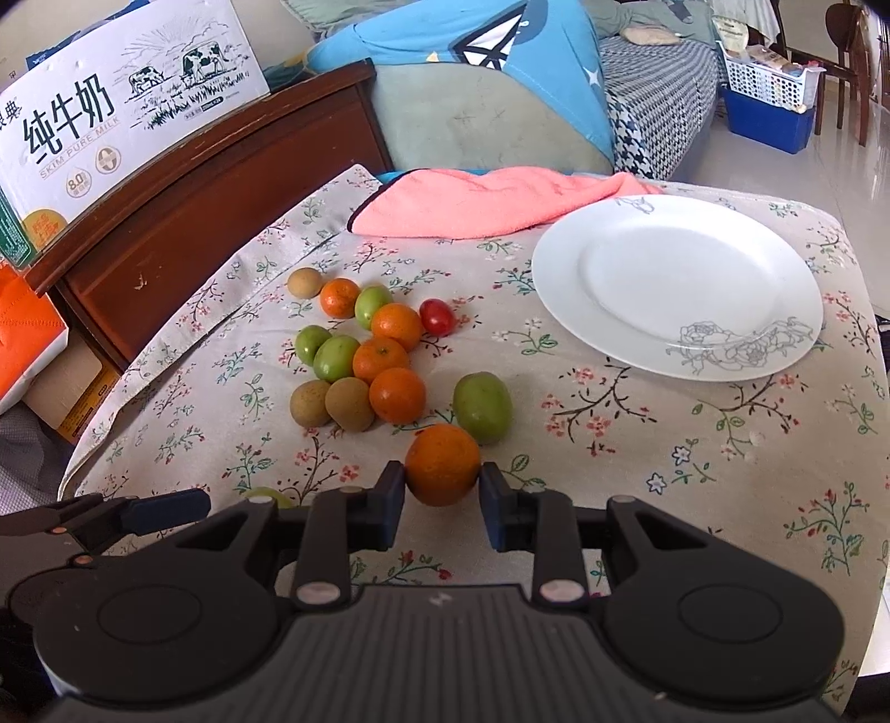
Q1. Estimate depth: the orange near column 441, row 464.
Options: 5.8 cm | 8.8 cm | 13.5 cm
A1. 13.5 cm

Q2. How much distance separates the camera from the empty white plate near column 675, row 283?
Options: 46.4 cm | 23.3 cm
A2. 23.3 cm

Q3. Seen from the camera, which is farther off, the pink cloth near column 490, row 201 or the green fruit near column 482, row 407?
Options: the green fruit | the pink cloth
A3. the pink cloth

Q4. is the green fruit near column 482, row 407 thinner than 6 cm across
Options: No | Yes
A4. Yes

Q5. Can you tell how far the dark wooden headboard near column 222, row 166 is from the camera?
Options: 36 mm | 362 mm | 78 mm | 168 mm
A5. 362 mm

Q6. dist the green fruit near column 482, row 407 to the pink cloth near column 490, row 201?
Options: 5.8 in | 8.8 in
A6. 8.8 in

